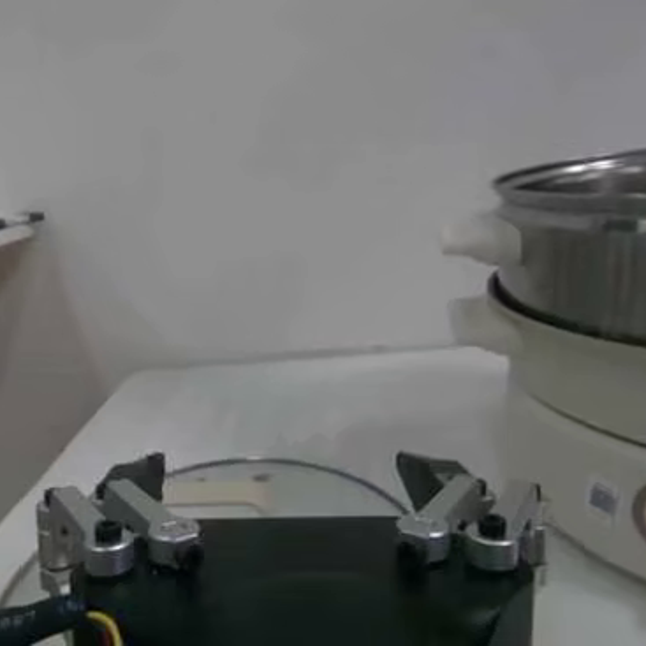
<question>What is the maximum extent of the white handle @ (479, 238) (cm)?</question>
<answer>4.7 centimetres</answer>
